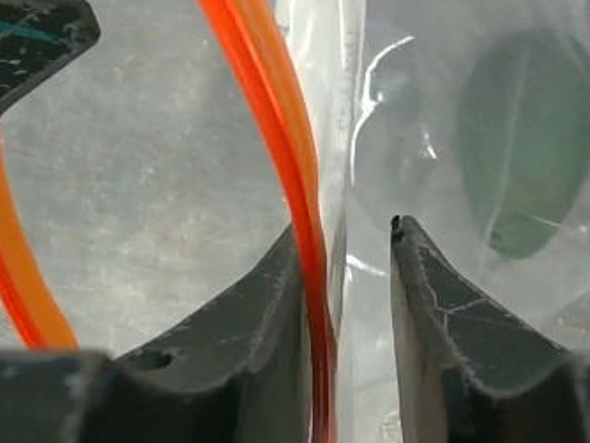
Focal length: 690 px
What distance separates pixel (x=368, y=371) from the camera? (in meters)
roughly 0.349 meters
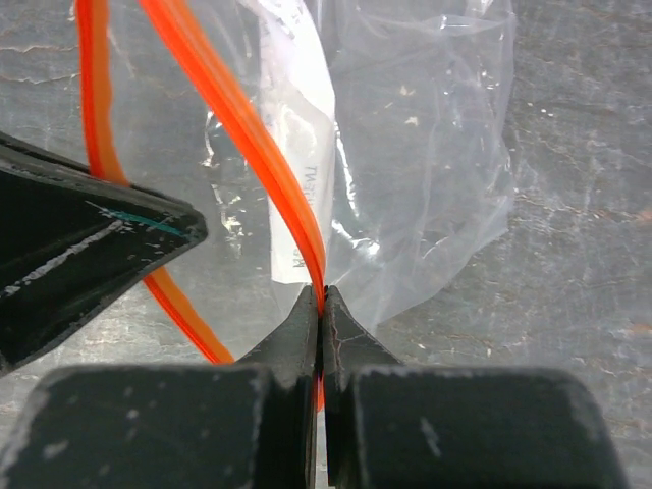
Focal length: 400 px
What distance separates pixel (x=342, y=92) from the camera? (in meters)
roughly 0.304 meters
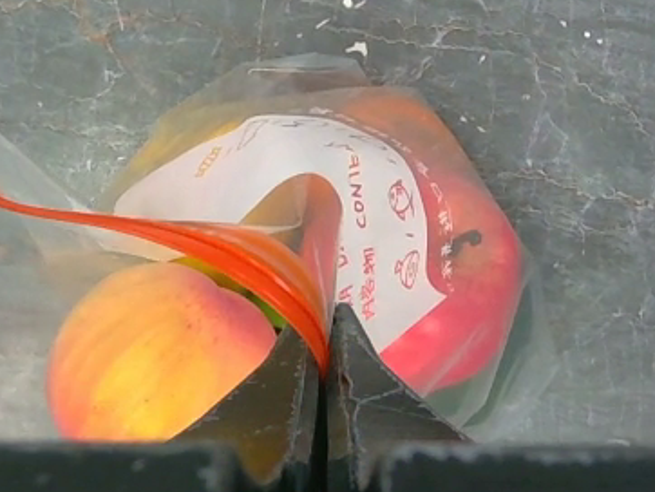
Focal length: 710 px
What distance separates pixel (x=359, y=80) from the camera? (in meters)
roughly 0.361 meters
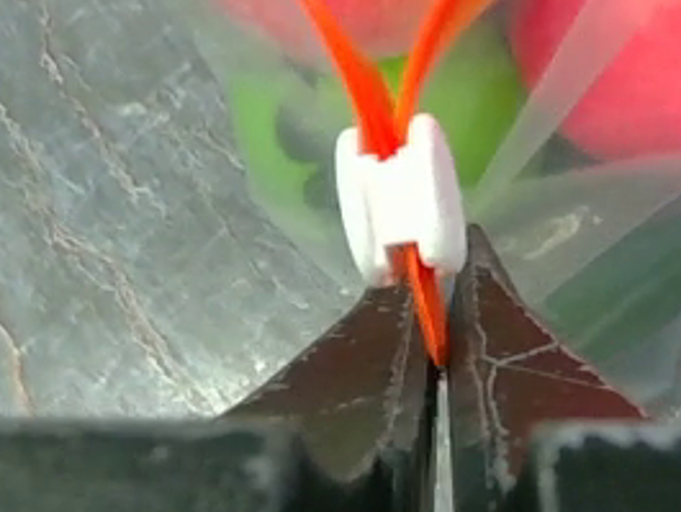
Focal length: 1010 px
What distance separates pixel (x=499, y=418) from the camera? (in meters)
roughly 0.081 meters
